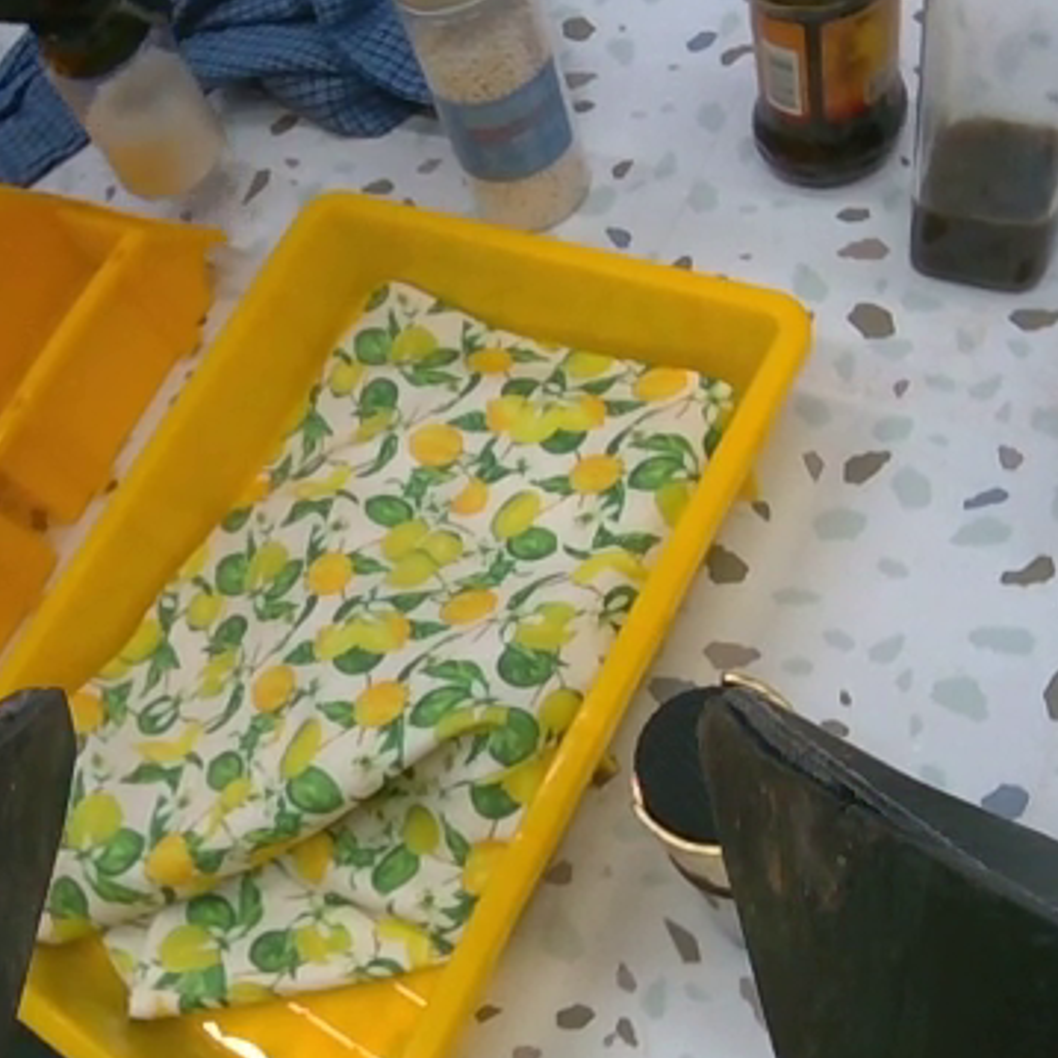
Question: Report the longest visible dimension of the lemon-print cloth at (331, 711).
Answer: about 325 mm

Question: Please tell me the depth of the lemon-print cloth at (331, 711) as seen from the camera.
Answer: about 433 mm

